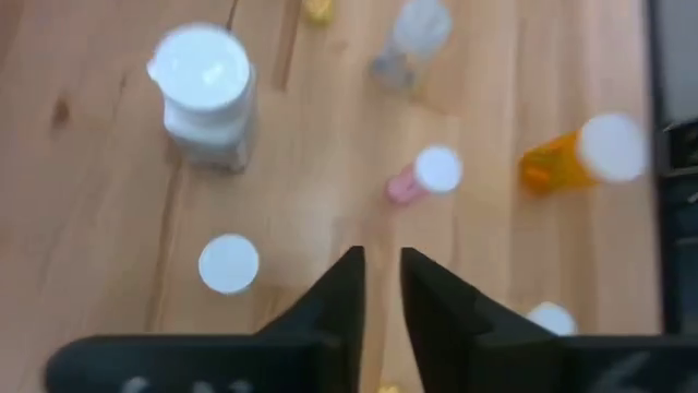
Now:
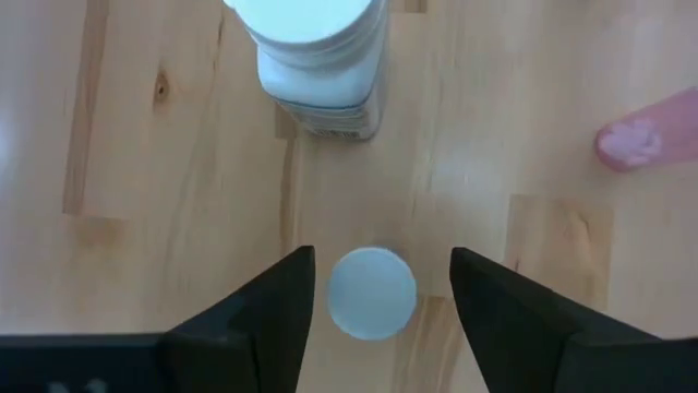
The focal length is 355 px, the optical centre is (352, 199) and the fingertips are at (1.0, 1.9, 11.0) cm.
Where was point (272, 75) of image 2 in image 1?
[175, 122]
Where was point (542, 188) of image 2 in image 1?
[353, 213]
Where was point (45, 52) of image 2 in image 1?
out of view
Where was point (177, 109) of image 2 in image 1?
[76, 134]
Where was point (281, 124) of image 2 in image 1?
[169, 154]
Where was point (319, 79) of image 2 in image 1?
[208, 128]
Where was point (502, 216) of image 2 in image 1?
[328, 230]
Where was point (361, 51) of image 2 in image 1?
[237, 113]
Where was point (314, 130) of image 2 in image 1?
[198, 162]
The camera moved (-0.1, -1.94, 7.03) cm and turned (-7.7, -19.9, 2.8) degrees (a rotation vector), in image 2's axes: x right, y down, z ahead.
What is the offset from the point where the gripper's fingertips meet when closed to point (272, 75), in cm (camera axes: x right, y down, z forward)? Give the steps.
In image 1: (175, 122)
Lens distortion: small
With the camera's turn undone = (175, 122) rotated by (7.7, 19.9, -2.8) degrees = (303, 86)
Parallax in x = 303 − 272 = 31 px
Pixels from centre = 303 − 352 = -49 px
Depth = (focal length × move right − pixels from centre × move ahead) / parallax = (355 × (-0.1) − (-49) × 7.03) / 31 = (-35.5 − (-344.47)) / 31 = 308.97 / 31 = 10.0 cm
Right of the camera = (x − centre x) × depth / focal length = (272 − 352) × 10.0 / 355 = -2.3 cm
Down from the camera = (y − centre y) × depth / focal length = (75 − 199) × 10.0 / 355 = -3.5 cm
Offset = (right, down, depth) − fingertips = (-2.3, -3.5, 10.0) − (1.0, 1.9, 11.0) = (-3.3, -5.4, -1.0) cm
Between the fingers? no
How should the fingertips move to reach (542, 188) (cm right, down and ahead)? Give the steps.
In image 1: (353, 213)
Lens distortion: small
With the camera's turn undone = (353, 213) rotated by (7.7, 19.9, -2.8) degrees = (482, 161)
Parallax in x = 482 − 542 = -60 px
Pixels from centre = 482 − 352 = 130 px
Depth = (focal length × move right − pixels from centre × move ahead) / parallax = (355 × (-0.1) − 130 × 7.03) / (-60) = (-35.5 − 913.9) / (-60) = -949.4 / (-60) = 15.8 cm
Right of the camera = (x − centre x) × depth / focal length = (542 − 352) × 15.8 / 355 = 8.5 cm
Down from the camera = (y − centre y) × depth / focal length = (188 − 199) × 15.8 / 355 = -0.5 cm
Offset = (right, down, depth) − fingertips = (8.5, -0.5, 15.8) − (1.0, 1.9, 11.0) = (7.5, -2.4, 4.8) cm
Between the fingers? no
